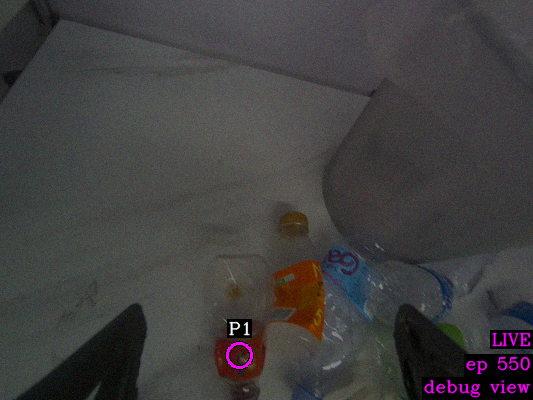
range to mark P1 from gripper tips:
17.7 centimetres
